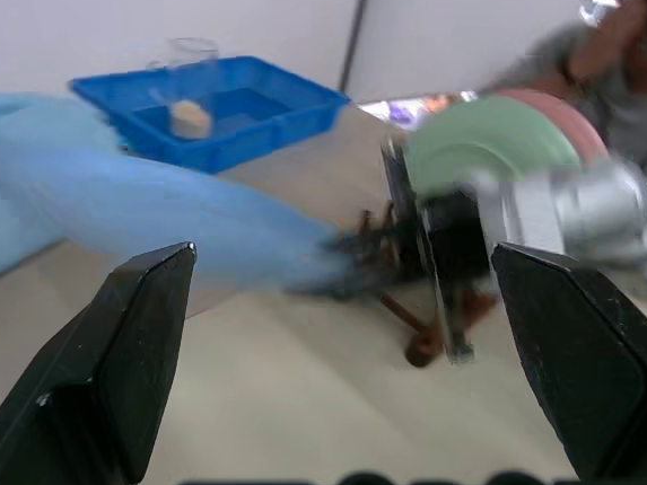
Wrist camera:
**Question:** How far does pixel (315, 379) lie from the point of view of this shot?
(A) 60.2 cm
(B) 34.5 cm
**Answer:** B

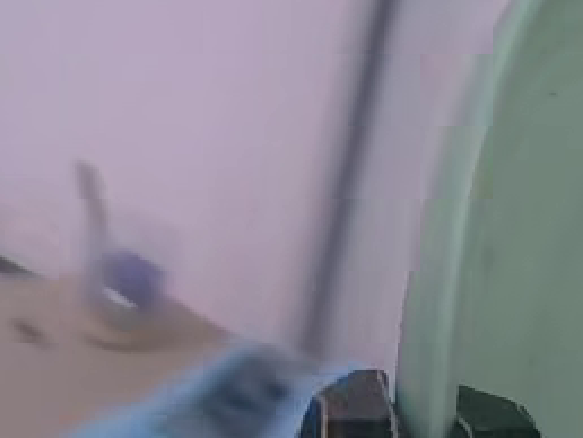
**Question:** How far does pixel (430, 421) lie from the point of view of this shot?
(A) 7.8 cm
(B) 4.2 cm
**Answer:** A

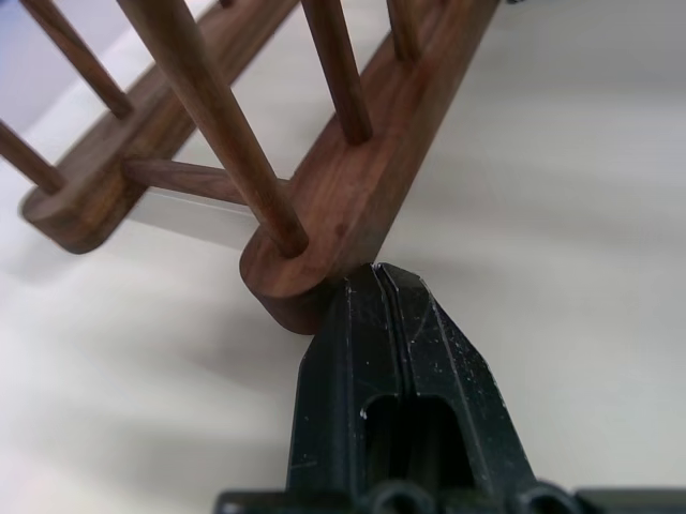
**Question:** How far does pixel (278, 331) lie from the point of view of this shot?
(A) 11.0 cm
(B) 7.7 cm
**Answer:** A

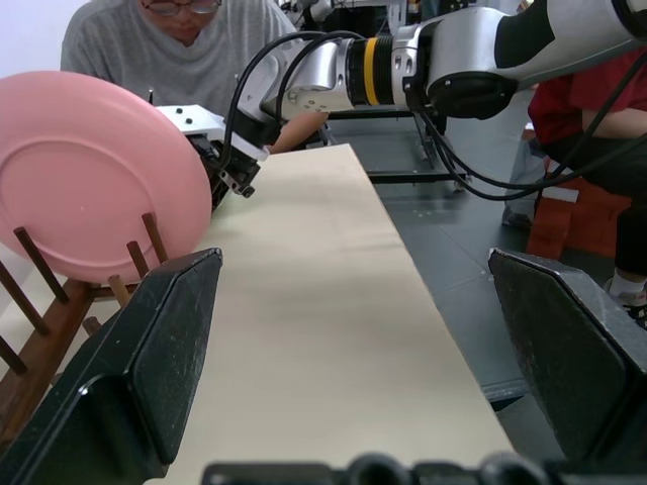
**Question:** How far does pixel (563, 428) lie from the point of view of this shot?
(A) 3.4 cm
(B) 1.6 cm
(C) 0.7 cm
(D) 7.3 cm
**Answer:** D

